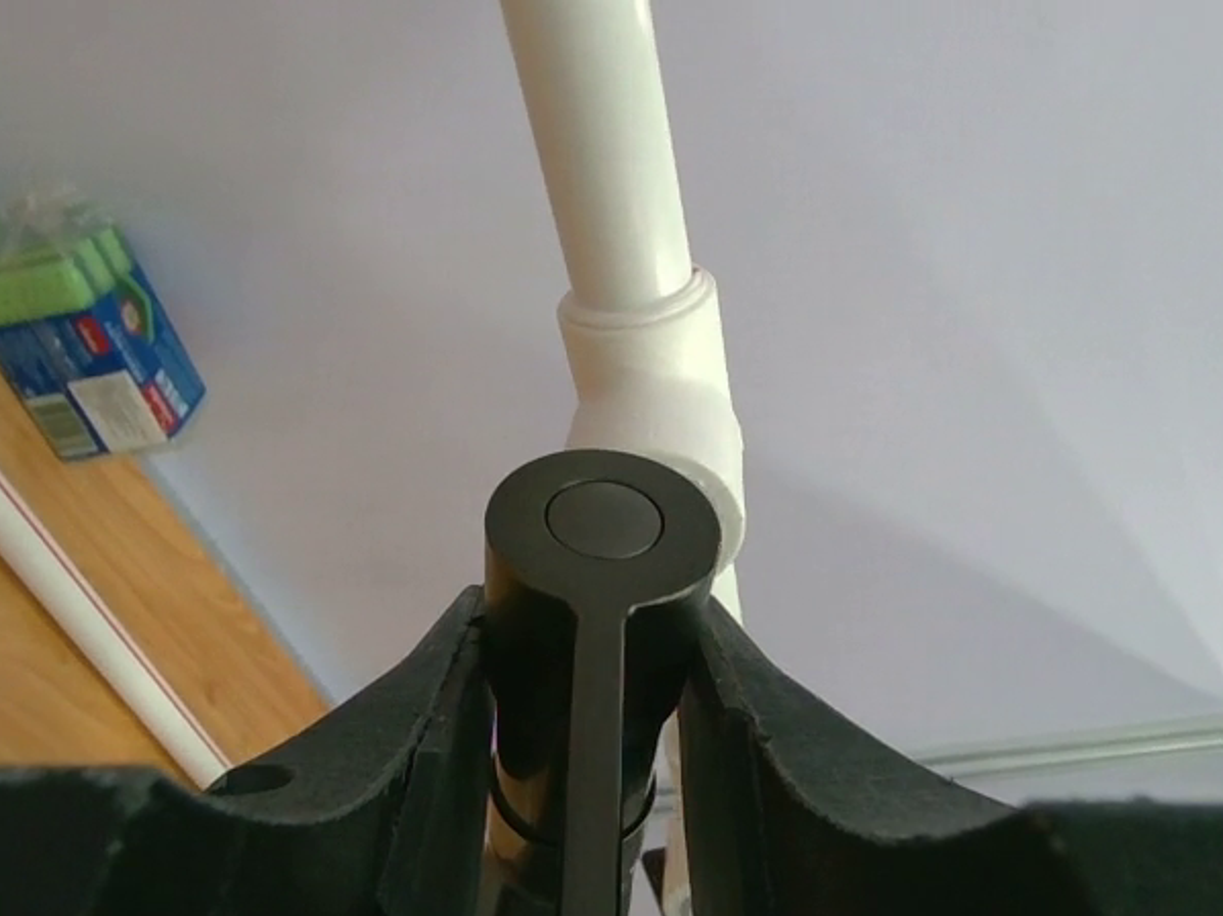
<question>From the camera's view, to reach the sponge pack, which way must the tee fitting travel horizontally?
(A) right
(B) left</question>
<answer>(B) left</answer>
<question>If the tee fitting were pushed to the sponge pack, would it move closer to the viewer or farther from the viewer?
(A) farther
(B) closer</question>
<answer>(A) farther</answer>
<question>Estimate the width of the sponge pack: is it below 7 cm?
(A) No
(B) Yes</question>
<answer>(A) No</answer>
